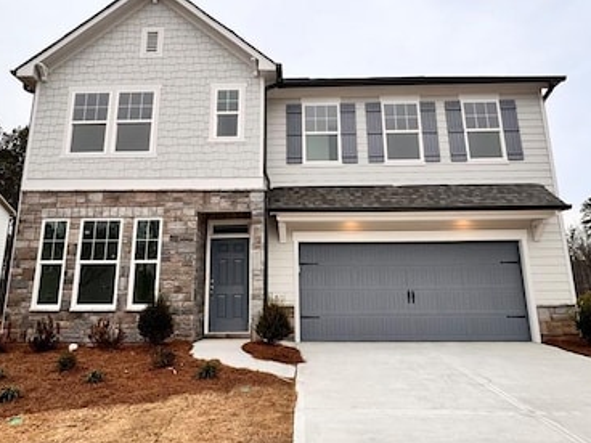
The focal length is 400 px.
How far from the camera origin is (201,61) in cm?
1036

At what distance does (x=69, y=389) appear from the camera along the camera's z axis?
5.97 m

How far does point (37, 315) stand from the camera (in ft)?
30.3

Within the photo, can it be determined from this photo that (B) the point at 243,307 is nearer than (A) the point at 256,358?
No

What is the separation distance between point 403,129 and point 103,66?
828 cm

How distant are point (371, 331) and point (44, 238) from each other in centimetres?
820

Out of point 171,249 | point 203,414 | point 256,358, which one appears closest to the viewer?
point 203,414

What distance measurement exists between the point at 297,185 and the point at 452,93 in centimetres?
504

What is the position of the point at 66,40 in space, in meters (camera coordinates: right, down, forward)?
(-5.93, -4.70, 10.02)

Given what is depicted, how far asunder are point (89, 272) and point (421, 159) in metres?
8.92

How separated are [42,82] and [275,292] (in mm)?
8172

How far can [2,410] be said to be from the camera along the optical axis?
5.16 meters

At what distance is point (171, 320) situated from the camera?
8.64 m

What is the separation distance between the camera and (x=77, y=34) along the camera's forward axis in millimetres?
10061

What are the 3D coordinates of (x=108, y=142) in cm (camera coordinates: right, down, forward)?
(-476, -205, 999)

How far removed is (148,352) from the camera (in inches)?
325

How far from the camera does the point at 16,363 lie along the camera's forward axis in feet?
24.1

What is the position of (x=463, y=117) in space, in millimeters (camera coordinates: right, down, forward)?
(4626, -2901, 11103)

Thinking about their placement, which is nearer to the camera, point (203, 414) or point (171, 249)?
point (203, 414)

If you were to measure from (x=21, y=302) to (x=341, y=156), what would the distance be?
861cm

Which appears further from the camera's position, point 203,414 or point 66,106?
point 66,106

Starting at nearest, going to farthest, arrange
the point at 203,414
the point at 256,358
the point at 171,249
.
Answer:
the point at 203,414 < the point at 256,358 < the point at 171,249

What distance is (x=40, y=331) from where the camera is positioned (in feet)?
28.1
